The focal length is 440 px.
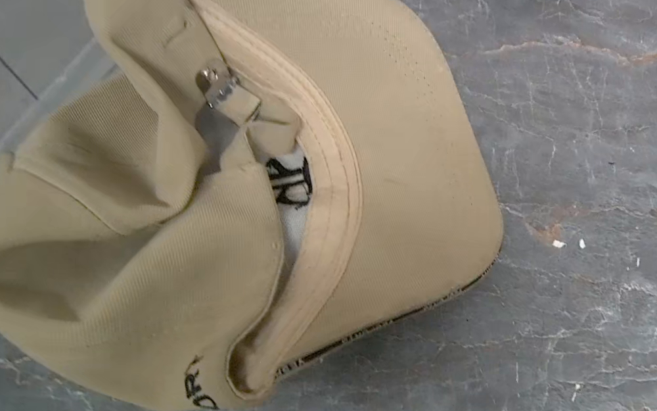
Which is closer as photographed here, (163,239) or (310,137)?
(163,239)

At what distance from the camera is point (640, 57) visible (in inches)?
11.16

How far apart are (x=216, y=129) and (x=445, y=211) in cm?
12.4

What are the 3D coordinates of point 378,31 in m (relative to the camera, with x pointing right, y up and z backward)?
(0.030, 0.089, -0.251)

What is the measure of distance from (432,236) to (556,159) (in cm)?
10.6

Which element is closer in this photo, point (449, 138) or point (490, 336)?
point (490, 336)

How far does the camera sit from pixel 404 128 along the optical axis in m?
0.249

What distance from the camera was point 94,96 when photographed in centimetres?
24.8

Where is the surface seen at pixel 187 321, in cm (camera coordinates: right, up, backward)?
(-5.3, -4.4, -19.4)

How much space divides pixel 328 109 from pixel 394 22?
59 mm

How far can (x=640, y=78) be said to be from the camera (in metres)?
0.275

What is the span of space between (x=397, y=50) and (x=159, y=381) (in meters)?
0.189

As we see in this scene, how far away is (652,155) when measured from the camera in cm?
24.5

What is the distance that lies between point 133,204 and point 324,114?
0.097 m

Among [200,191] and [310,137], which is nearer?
[200,191]

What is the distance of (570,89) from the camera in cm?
27.5

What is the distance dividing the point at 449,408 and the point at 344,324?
6.9 cm

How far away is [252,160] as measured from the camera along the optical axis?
0.746 feet

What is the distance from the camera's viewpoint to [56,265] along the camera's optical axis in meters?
0.192

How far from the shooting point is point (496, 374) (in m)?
0.198

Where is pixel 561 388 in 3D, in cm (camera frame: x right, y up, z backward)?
(11.2, -8.3, -19.0)
